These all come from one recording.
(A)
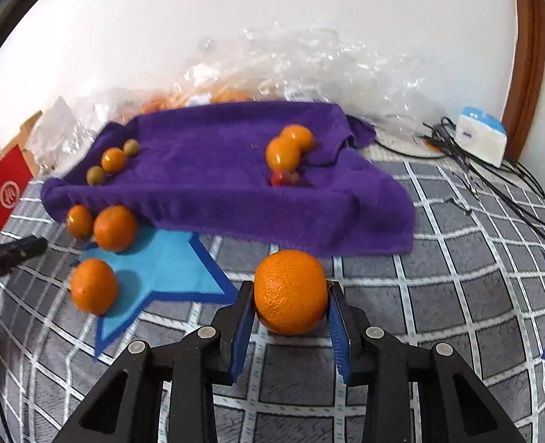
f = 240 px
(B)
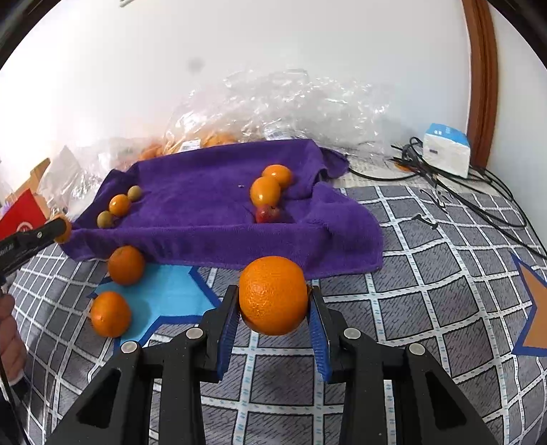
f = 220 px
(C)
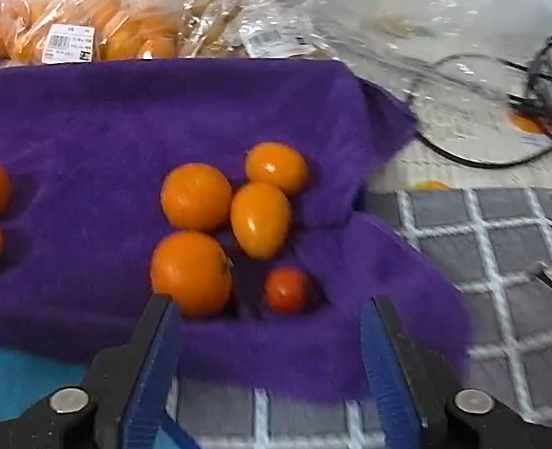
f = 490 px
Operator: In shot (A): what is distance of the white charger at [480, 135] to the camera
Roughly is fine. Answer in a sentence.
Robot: I'd say 23 cm.
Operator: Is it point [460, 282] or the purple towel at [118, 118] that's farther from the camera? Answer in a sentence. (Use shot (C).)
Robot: I think the purple towel at [118, 118].
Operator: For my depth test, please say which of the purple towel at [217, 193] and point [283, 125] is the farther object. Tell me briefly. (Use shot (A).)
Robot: Looks like point [283, 125].
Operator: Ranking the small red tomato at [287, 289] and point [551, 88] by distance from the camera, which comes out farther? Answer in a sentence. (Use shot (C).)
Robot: It would be point [551, 88].
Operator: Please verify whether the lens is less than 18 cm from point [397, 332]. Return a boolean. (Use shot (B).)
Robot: true
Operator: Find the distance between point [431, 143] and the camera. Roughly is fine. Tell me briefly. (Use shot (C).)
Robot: Somewhere near 33 cm.
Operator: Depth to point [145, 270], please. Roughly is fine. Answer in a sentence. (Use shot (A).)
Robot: It's roughly 15 cm from the lens.
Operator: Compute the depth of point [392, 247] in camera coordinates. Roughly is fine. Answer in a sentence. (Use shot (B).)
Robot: That's 17 cm.
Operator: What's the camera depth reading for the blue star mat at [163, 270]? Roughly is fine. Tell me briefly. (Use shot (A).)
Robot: 15 cm or so.
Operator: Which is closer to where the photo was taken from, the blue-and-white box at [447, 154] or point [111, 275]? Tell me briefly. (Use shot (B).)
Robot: Closer: point [111, 275]
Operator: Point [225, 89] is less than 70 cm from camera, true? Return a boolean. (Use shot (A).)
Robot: true
